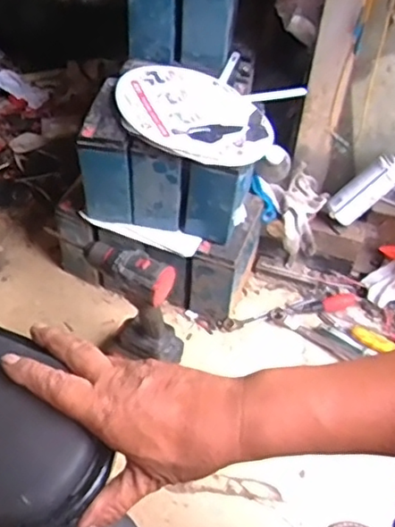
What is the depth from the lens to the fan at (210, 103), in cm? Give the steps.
Edge pixels: (114, 90), (307, 91)
Actual size across the view: about 31.9 cm
Size in pixels = sqrt((307 - 114)^2 + (91 - 90)^2) = 193 px
Focal length: about 610 px
Depth = focal length * actual size / size in pixels = 610 * 31.9 / 193 = 100.8 cm
